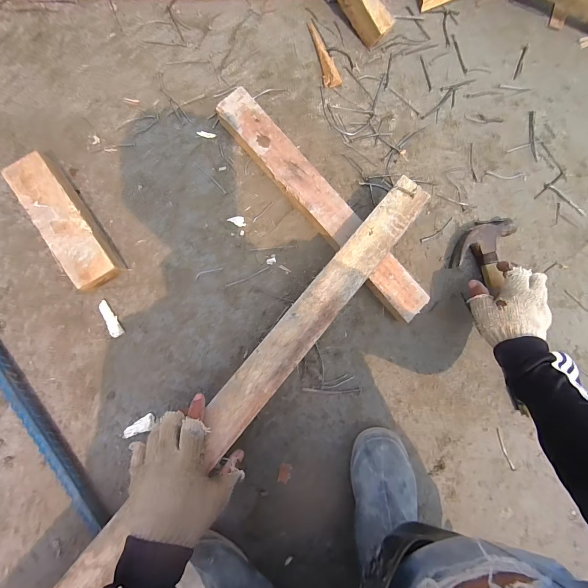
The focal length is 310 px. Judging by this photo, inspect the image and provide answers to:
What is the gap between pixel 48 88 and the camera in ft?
1.659

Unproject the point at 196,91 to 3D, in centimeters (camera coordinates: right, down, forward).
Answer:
(-16.7, -34.9, 52.6)

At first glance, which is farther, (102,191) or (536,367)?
(102,191)

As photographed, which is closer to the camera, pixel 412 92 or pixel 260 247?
pixel 260 247

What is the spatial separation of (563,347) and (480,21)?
0.644 metres

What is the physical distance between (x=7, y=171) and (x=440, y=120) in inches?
28.06

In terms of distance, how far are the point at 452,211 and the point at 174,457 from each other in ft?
1.903

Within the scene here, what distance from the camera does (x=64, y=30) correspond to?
0.518 meters

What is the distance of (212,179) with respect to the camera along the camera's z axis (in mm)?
515

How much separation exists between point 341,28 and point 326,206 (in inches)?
14.10

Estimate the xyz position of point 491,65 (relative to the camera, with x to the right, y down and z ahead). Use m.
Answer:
(0.379, -0.439, 0.587)

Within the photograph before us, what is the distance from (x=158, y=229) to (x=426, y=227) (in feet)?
1.526

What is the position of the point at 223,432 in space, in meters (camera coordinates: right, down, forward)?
(-0.093, 0.182, 0.402)

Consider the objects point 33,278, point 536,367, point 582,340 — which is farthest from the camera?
point 582,340

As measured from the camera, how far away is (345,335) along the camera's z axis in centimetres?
51.9

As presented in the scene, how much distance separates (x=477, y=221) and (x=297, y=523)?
1.995 feet

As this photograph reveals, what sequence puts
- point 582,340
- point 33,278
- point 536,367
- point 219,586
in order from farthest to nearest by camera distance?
point 582,340 → point 33,278 → point 219,586 → point 536,367

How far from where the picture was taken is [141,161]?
1.667 feet

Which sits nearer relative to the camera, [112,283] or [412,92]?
[112,283]

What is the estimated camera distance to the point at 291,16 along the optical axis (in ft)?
1.811

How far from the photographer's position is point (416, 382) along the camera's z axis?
531 millimetres

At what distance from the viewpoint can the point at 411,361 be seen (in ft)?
1.745

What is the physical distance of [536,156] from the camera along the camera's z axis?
57.7cm
